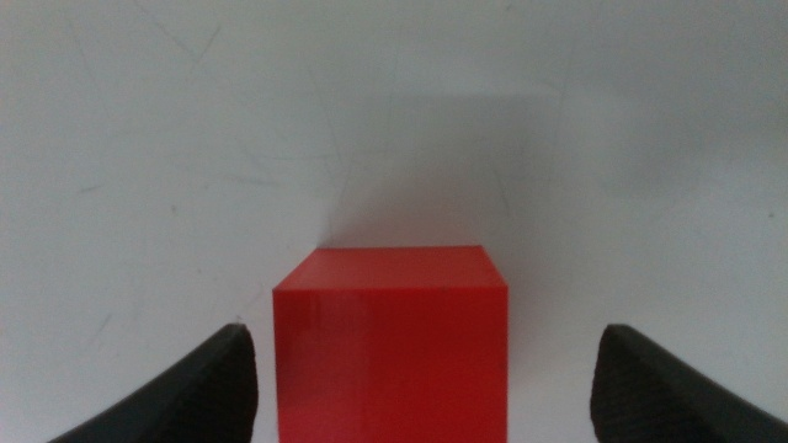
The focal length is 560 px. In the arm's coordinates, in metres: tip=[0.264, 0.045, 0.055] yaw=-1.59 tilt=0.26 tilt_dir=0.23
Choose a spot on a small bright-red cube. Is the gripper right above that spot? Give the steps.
Small bright-red cube: at (390, 342)
Going straight down, the gripper lands at: (425, 368)
Offset right in the image: about -0.007 m
Offset up in the image: about 0.006 m
Image right, in the arm's axes = (cos(yaw), sin(yaw)) = (cos(-1.59), sin(-1.59)) = (-0.019, -1.000)
Image up, in the arm's axes = (-sin(yaw), cos(yaw)) = (1.000, -0.019)
Move = offset right * image right + offset up * image up = -0.007 * (-0.019, -1.000) + 0.006 * (1.000, -0.019) = (0.006, 0.007) m
New position = tip + move = (0.264, 0.045) + (0.006, 0.007) = (0.270, 0.052) m
Length of the move = sqrt(0.006^2 + 0.007^2) = 0.009 m
Lined up (within 0.02 m)? 0.009 < 0.02, so yes
